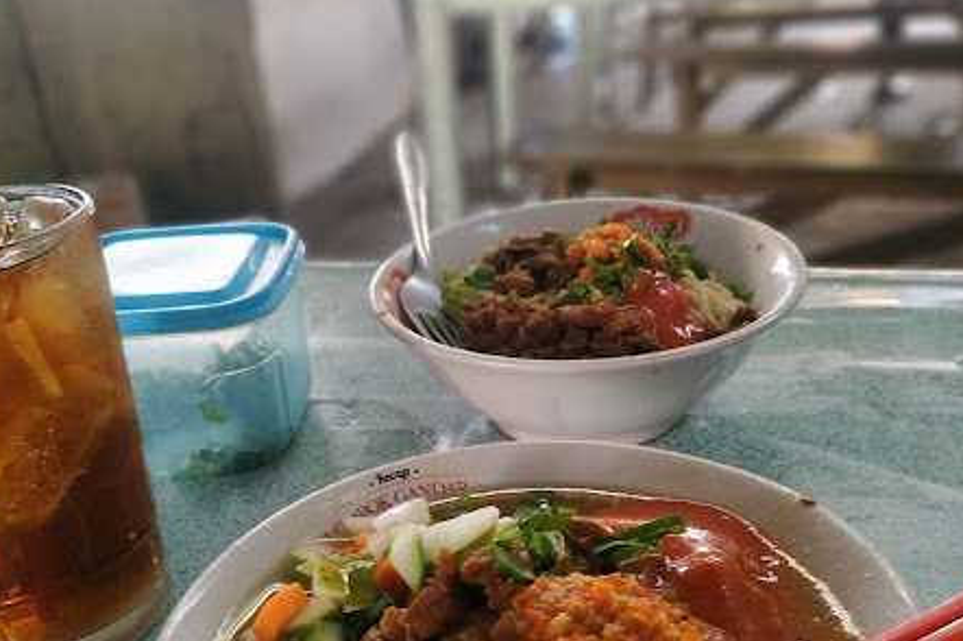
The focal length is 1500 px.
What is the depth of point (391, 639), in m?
0.452
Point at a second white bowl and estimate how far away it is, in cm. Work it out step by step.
Location: (619, 376)
Edges: (401, 341), (798, 297)
Size in pixels = √((798 - 401)² + (341 - 297)²) = 399 px
Actual size ≈ 15.2 cm
Distance from the camera = focal length × actual size / size in pixels = 1500 × 15.2 / 399 = 57.1 cm
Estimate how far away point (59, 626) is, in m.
0.503
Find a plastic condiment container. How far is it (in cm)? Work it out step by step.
Location: (212, 341)
Edges: (199, 227), (227, 472)
Size in pixels = √((227 - 199)² + (472 - 227)²) = 247 px
Actual size ≈ 9.8 cm
Distance from the camera = focal length × actual size / size in pixels = 1500 × 9.8 / 247 = 59.5 cm
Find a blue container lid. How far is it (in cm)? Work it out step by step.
Location: (199, 275)
Edges: (112, 286), (303, 260)
Size in pixels = √((303 - 112)² + (286 - 260)²) = 193 px
Actual size ≈ 7.7 cm
Distance from the camera = focal length × actual size / size in pixels = 1500 × 7.7 / 193 = 59.8 cm
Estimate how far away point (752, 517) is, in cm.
49.3
